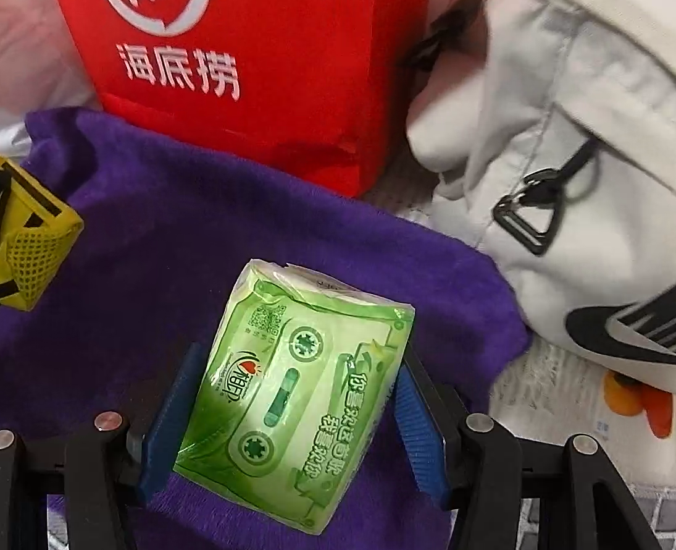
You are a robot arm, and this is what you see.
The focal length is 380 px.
Input: Which of the green tissue pack at (293,398) and the surface at (4,371) is at the front, depth-wise?
Output: The green tissue pack at (293,398)
Input: Is distance camera to the surface at (208,265) smaller than 6 inches? True or false?
Output: False
Input: Let me know the depth of the surface at (498,279). Spell it out.
Output: Seven inches
Input: Would the surface at (149,317) be farther from the viewpoint than the surface at (161,452)? True or false?
Output: True
Input: distance the surface at (149,317) and the green tissue pack at (293,398)
Spell it out.
Output: Five inches
Input: Now find how far the surface at (161,452) is from the surface at (352,370). Spell it out.
Output: Two inches
